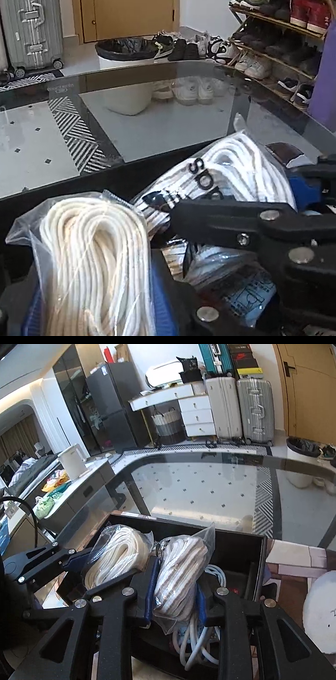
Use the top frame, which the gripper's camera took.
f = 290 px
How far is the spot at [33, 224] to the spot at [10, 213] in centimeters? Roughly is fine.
2
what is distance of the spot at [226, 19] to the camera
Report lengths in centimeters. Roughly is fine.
192
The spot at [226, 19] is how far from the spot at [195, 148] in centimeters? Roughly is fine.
210
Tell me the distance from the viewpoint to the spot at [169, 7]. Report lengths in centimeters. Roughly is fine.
224
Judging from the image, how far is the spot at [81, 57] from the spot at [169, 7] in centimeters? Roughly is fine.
98
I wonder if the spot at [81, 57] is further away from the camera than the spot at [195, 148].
Yes
